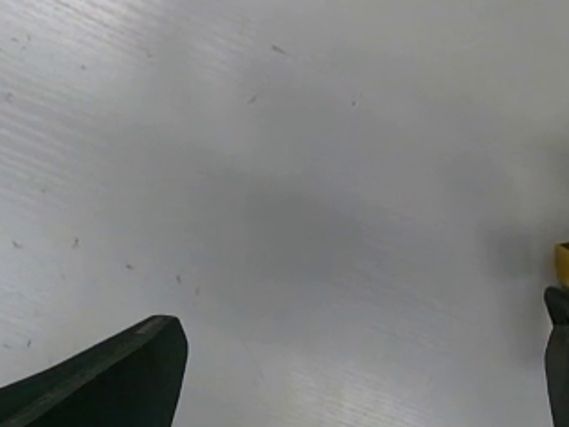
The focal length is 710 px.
Question: farther from camera: pixel (x=27, y=341) or pixel (x=150, y=355)? Tell me briefly.
Answer: Of pixel (x=27, y=341) and pixel (x=150, y=355), the one with the larger depth is pixel (x=27, y=341).

Question: What's the depth to pixel (x=51, y=236)? Tell me briefly.
Answer: The camera is separated from pixel (x=51, y=236) by 35.6 centimetres.

Question: Range to pixel (x=548, y=22)? Tell me briefly.
Answer: The distance from the camera to pixel (x=548, y=22) is 36.6 centimetres.

Question: How far does pixel (x=460, y=417) lie from the point of view of this shot? Tell me briefly.
Answer: Measured from the camera, pixel (x=460, y=417) is 41.6 centimetres away.

Question: Can you tell how far pixel (x=17, y=29) is from the camera? Tell me briefly.
Answer: From the viewpoint of this photo, pixel (x=17, y=29) is 33.4 centimetres away.

Question: Tell me if pixel (x=355, y=384) is nearer to the camera than 90 centimetres.
Answer: yes

